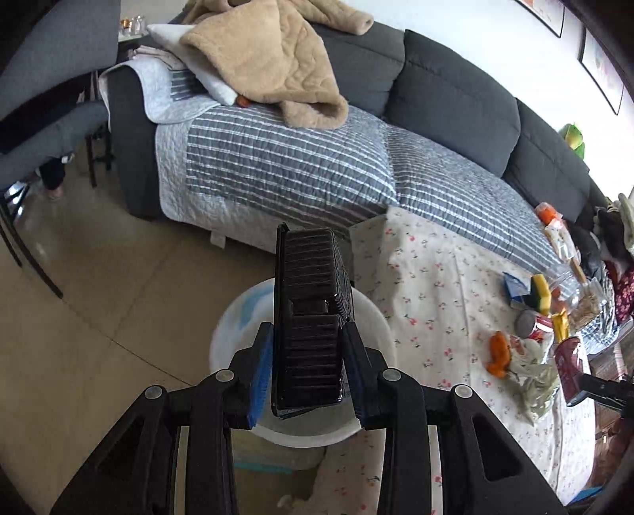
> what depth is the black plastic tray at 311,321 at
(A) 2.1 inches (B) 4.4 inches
B
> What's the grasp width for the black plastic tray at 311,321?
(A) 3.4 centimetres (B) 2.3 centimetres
A
